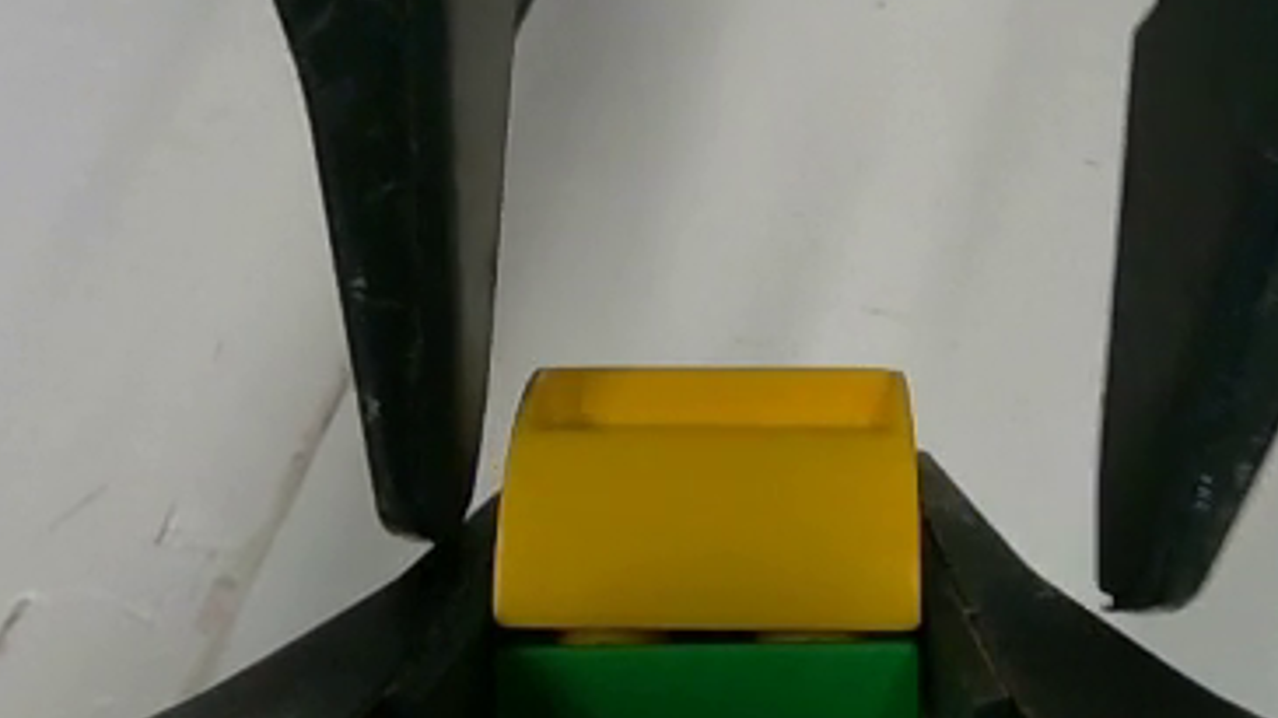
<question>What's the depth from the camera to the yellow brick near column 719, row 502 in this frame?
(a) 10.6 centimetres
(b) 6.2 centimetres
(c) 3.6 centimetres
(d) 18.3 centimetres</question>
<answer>a</answer>
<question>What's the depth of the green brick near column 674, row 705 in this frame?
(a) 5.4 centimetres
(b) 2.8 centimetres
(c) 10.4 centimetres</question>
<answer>c</answer>
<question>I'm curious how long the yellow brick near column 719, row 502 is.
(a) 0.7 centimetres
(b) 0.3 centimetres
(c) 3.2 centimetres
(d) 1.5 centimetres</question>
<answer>c</answer>
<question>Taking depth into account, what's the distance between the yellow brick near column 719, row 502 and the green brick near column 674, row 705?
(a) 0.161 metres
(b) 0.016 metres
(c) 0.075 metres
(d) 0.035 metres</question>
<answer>b</answer>
